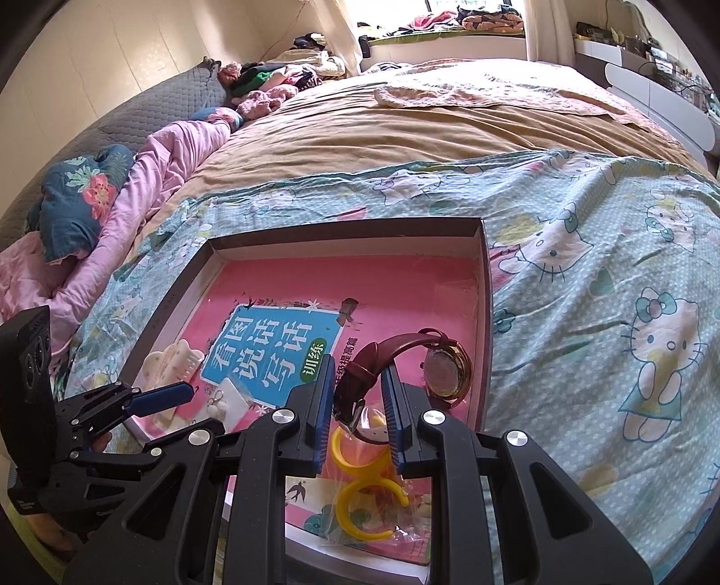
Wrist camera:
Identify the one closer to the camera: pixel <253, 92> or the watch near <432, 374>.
The watch near <432, 374>
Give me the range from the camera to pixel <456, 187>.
10.6 in
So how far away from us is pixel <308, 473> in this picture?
2.5 in
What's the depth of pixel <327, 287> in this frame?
9.2 in
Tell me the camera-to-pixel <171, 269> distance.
14.7 in
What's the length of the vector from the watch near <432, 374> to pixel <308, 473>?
3.8 in
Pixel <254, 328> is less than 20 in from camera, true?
Yes
